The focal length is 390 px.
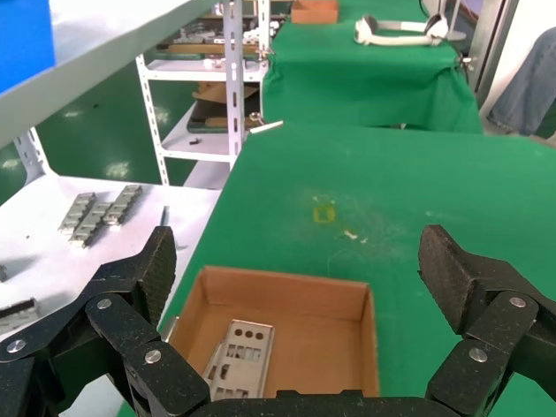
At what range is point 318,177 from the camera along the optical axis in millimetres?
642

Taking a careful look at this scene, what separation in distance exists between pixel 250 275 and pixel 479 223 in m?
0.353

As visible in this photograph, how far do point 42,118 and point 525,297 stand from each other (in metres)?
0.253

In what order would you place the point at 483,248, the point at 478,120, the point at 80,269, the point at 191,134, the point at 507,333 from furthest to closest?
the point at 191,134 → the point at 478,120 → the point at 80,269 → the point at 483,248 → the point at 507,333

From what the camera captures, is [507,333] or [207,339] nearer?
[507,333]

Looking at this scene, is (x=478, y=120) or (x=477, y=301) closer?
(x=477, y=301)

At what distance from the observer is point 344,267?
1.595 feet

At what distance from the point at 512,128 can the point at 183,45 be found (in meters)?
1.394

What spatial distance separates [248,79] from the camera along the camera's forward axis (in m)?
1.379

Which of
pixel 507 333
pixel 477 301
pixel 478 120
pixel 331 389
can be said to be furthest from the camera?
pixel 478 120

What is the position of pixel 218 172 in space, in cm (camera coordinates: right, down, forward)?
(-32.5, -19.5, 210.4)

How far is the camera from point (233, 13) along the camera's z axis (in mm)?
614

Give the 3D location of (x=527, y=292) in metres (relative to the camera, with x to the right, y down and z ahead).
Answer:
(0.071, 0.024, 0.110)

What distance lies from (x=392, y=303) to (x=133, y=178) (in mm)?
1898

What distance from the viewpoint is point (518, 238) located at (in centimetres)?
53.0

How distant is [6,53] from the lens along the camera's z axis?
195mm

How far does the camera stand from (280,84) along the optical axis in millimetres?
1255

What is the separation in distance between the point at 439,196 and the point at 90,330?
0.585 m

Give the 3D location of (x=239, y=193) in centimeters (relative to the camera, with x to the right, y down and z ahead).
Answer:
(-6.0, -2.3, 60.3)

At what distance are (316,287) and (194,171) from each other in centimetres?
182.1

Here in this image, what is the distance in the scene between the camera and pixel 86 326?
10.4 cm

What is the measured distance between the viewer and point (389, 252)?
507 millimetres
